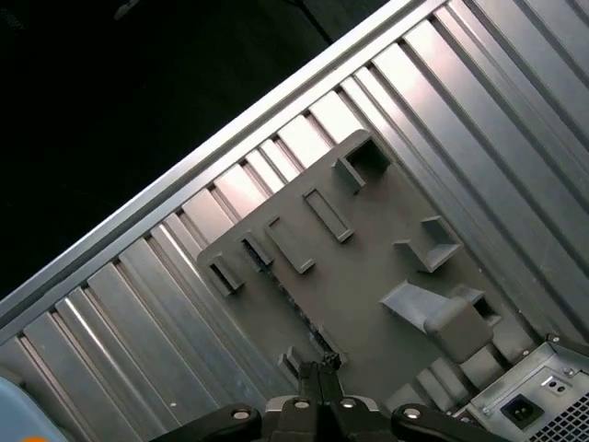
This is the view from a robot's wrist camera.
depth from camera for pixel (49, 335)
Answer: 35.4 centimetres
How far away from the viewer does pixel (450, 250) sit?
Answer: 30.9 centimetres
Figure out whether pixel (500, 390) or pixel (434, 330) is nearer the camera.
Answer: Pixel (434, 330)
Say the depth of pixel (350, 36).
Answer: 36.1 centimetres
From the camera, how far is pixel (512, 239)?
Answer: 35.1 centimetres
